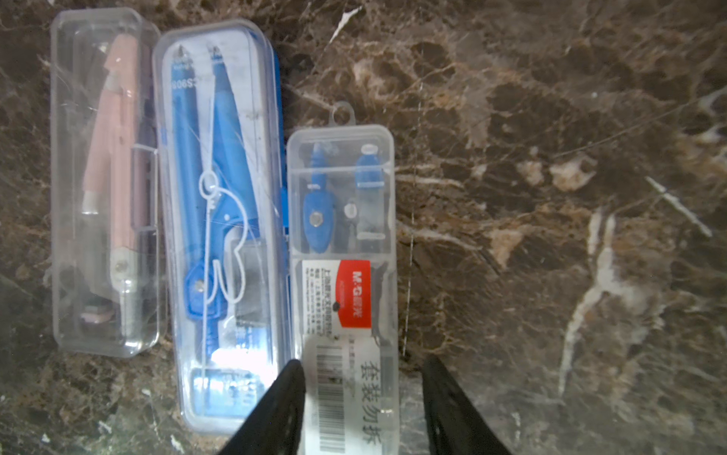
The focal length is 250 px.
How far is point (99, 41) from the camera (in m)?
0.111
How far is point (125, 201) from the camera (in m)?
0.114
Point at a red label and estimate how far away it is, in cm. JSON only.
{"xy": [355, 294], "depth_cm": 9.4}
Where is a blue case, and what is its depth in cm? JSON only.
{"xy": [220, 220], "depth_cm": 10.3}
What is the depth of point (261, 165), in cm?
10.1
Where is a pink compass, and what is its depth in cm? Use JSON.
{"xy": [103, 180], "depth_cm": 11.5}
